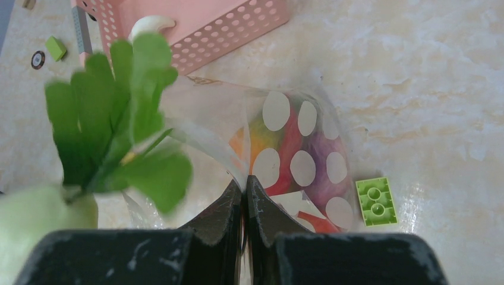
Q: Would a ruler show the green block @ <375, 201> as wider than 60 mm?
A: no
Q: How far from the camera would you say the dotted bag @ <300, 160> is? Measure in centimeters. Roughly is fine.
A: The depth is 16 cm.
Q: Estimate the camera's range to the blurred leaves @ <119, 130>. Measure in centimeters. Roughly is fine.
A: Its depth is about 11 cm.
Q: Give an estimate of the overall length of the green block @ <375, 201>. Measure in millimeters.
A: Approximately 46 mm.
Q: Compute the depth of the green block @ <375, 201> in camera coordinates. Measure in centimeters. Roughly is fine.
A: Maybe 27 cm.
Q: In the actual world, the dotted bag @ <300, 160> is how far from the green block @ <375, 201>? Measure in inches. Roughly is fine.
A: approx 6 in
